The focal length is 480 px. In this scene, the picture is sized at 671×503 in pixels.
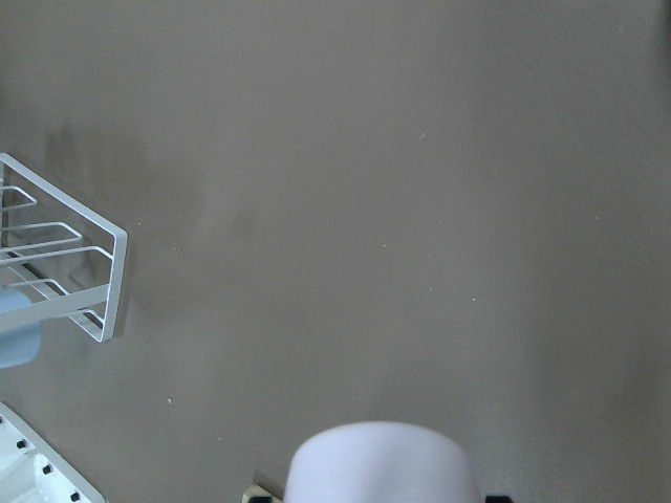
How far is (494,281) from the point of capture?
31.0 centimetres

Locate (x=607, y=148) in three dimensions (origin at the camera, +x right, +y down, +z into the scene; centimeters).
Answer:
(14.8, -5.6, 26.4)

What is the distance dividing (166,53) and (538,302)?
35.3cm

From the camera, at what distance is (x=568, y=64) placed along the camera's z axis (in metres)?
0.266

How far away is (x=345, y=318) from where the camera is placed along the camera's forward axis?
1.223 feet

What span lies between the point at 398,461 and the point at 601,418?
0.650ft

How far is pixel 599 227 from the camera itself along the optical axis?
27.4 cm

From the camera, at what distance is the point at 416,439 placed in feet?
0.544

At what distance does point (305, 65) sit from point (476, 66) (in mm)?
122

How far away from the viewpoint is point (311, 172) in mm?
362

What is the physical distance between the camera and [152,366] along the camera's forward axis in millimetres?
506

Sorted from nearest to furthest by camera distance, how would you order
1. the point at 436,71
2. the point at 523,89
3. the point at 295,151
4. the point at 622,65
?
the point at 622,65, the point at 523,89, the point at 436,71, the point at 295,151

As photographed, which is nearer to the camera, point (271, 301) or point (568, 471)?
point (568, 471)

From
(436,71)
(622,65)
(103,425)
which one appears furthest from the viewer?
(103,425)

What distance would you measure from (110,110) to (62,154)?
9.8 centimetres

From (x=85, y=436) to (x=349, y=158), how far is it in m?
0.511

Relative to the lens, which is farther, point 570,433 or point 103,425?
point 103,425

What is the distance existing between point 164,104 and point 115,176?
10.1 centimetres

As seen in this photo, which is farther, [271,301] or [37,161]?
[37,161]

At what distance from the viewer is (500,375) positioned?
320 mm

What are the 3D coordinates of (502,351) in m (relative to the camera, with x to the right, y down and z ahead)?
(0.108, 0.066, 0.317)

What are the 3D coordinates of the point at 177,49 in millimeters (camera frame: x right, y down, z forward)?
(-133, -167, 404)

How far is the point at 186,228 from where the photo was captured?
441 millimetres
